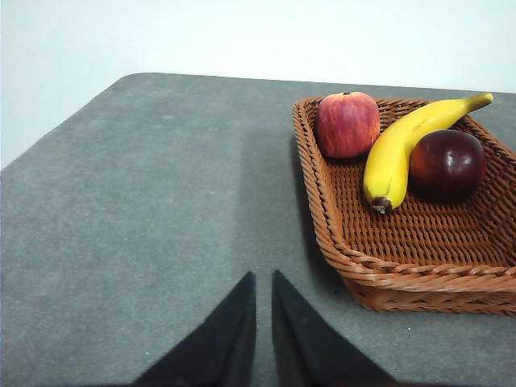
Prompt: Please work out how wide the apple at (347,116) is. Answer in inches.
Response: 2.6

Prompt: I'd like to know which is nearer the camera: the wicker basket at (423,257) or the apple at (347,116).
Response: wicker basket

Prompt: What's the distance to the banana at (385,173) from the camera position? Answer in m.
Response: 0.326

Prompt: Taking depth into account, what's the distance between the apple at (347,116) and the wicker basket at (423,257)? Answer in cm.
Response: 15.8

